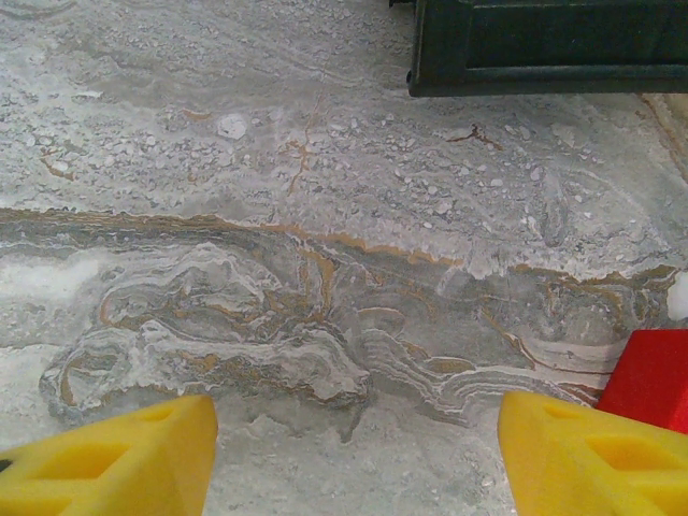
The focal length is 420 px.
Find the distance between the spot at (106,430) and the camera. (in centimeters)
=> 7.3 centimeters.
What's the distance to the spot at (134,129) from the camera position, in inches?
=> 6.0 inches.
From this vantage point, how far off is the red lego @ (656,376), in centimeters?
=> 12.7 centimeters.
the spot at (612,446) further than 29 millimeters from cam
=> Yep.
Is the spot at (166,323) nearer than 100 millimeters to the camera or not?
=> Nope.
